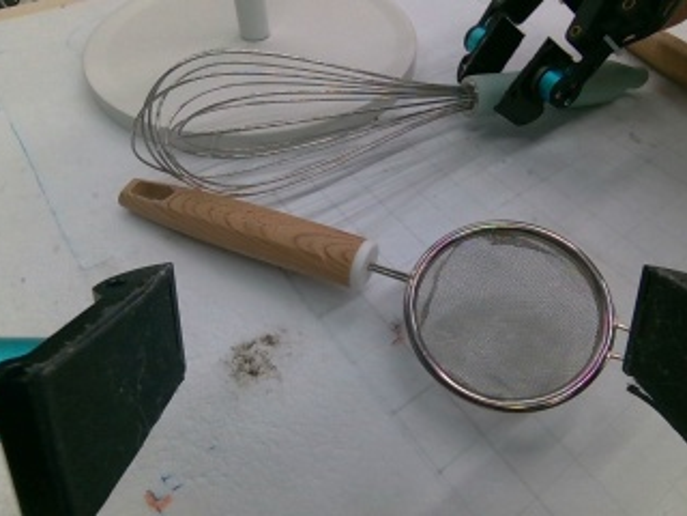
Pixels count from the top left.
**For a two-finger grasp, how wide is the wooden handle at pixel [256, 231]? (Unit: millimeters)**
20 mm

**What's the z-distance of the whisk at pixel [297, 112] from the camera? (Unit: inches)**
9.8 in

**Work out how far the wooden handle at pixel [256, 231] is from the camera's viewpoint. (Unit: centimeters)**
18.7 cm

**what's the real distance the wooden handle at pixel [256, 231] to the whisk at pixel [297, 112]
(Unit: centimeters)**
9.3 cm

